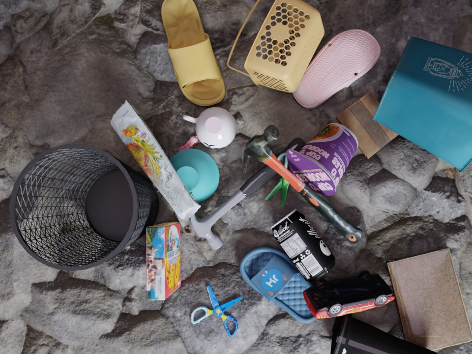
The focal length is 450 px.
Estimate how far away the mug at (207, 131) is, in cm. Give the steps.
Edge pixels: (183, 118), (235, 118)
Real size across the line of sight ≈ 11.4 cm
Apparent size = 235 − 183 = 52 px
Distance from the camera = focal length × real size / apparent size = 450 × 11.4 / 52 = 98.7 cm
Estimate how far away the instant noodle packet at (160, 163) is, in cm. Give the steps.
Edge pixels: (118, 109), (192, 216)
Real size across the line of sight ≈ 27.5 cm
Apparent size = √((192 − 118)² + (216 − 109)²) = 130 px
Distance from the camera = focal length × real size / apparent size = 450 × 27.5 / 130 = 95.2 cm
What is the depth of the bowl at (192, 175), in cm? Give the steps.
Edge pixels: (179, 151), (207, 198)
Real size across the line of sight ≈ 12.0 cm
Apparent size = √((207 − 179)² + (198 − 151)²) = 55 px
Distance from the camera = focal length × real size / apparent size = 450 × 12.0 / 55 = 98.2 cm
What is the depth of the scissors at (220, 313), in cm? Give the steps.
Edge pixels: (190, 313), (237, 330)
Real size across the line of sight ≈ 11.0 cm
Apparent size = √((237 − 190)² + (330 − 313)²) = 50 px
Distance from the camera = focal length × real size / apparent size = 450 × 11.0 / 50 = 99.0 cm
